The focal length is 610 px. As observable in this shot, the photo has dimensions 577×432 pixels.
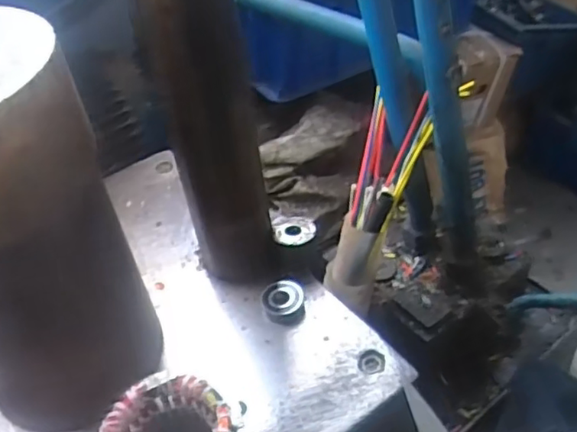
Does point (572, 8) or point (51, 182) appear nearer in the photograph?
point (51, 182)

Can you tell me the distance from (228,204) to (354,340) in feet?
0.462

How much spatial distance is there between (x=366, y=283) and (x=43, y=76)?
35.0cm

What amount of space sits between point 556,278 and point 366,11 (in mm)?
715

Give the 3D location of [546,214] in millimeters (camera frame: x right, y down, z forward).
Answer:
(456, -3, 1063)

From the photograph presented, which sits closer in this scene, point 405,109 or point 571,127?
point 405,109

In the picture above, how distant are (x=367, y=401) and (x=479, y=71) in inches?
25.20

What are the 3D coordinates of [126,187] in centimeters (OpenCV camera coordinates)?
(-16.3, -2.9, 61.4)

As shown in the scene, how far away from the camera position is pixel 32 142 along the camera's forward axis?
11.60 inches

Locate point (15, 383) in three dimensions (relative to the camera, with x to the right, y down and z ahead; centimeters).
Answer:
(-17.6, 10.8, 39.4)

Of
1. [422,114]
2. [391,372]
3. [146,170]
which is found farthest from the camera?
[146,170]

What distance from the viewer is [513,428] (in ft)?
1.741

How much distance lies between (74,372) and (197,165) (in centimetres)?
16.3

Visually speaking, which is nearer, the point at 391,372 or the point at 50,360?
the point at 50,360

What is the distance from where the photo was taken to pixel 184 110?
1.356 ft

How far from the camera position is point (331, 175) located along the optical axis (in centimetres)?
71.2

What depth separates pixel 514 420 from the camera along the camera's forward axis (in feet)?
1.769

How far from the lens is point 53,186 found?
0.316 meters

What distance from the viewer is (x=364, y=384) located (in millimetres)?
431

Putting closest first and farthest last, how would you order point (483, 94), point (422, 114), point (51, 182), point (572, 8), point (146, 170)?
point (51, 182) < point (422, 114) < point (146, 170) < point (483, 94) < point (572, 8)

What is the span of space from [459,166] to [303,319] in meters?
0.182

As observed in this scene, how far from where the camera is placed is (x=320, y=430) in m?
0.408

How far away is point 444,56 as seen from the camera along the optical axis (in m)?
0.445
